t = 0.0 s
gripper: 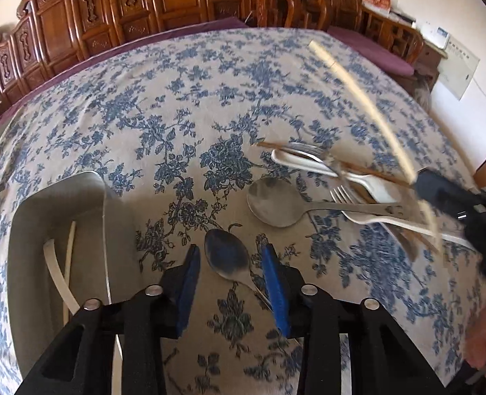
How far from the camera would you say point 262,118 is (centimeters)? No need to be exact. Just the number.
24

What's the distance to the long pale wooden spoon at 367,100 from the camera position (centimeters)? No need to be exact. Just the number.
12

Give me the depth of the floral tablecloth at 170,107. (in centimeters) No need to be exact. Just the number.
25

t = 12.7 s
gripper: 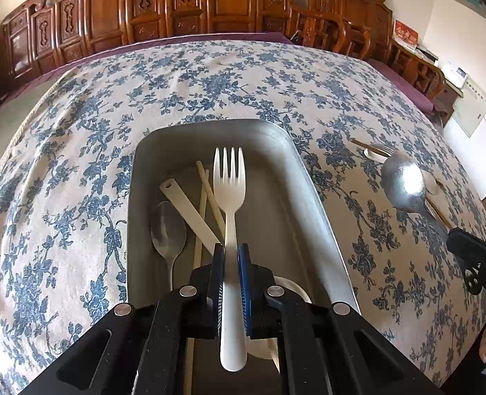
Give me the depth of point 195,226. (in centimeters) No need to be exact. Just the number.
15

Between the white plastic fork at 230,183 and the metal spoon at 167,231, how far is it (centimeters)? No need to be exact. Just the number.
7

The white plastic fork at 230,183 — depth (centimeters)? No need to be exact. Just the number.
16

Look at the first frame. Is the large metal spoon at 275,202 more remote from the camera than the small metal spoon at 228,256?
yes

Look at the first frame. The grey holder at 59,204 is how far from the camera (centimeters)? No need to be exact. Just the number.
14

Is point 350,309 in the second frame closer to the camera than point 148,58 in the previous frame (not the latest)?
yes

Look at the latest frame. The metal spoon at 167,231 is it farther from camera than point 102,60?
no

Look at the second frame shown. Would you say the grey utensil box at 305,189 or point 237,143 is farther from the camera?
point 237,143

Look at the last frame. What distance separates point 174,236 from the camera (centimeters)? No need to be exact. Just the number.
17

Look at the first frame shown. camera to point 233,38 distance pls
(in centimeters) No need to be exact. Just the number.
39

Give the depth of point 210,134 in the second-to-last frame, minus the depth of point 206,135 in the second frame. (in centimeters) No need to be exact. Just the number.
5

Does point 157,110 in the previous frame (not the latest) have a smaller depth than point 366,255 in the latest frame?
no

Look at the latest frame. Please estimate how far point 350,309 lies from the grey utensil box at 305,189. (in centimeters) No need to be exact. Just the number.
10

